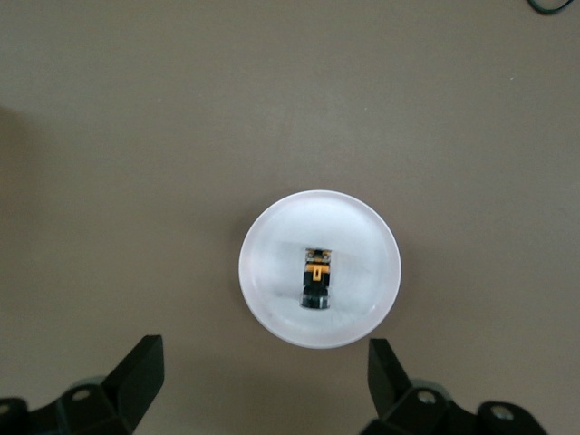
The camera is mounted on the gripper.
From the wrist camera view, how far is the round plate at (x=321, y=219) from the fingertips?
25.4 cm

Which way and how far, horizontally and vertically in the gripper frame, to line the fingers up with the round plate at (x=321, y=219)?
right: 4.7 cm; up: 3.0 cm

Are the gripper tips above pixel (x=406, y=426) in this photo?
yes

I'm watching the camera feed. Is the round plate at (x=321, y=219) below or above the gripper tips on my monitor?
above

